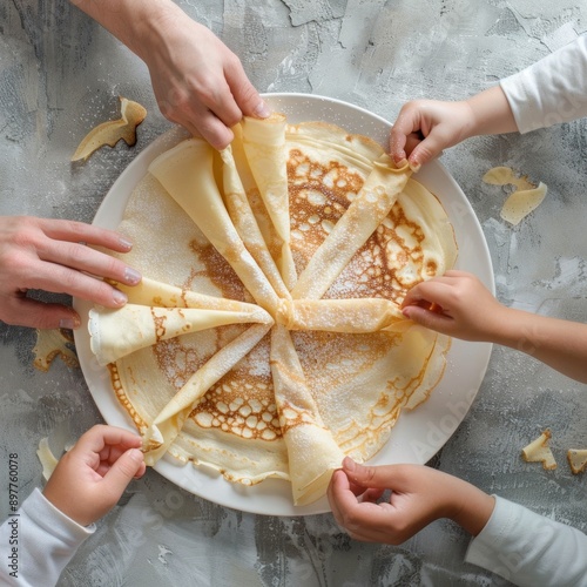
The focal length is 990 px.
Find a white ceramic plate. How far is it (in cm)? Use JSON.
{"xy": [409, 425], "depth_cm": 78.1}
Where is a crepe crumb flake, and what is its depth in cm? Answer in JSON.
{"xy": [113, 130], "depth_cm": 81.8}
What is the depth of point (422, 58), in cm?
83.2
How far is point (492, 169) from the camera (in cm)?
82.6
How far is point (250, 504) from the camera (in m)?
0.775
